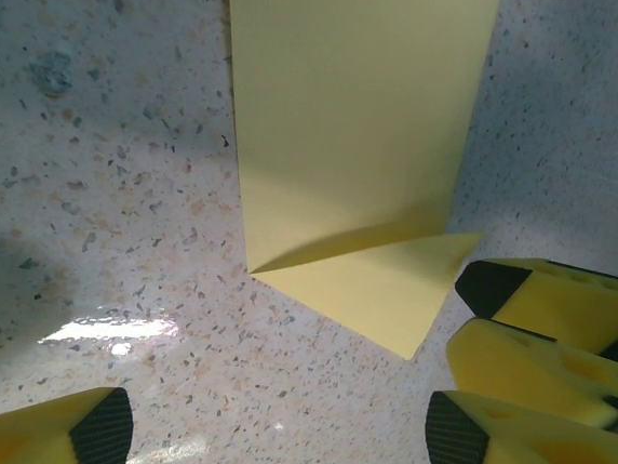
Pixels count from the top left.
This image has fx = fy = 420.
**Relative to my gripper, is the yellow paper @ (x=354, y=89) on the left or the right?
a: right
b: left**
a

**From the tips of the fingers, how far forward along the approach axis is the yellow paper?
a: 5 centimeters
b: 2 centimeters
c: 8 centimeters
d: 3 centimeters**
c

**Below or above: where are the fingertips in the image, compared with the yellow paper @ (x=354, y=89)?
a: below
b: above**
a

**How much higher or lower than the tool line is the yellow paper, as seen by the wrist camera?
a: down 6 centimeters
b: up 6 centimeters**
b

